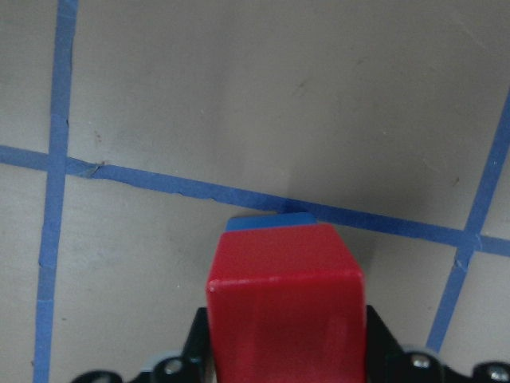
the red block separation from fingertips: 4.3 centimeters
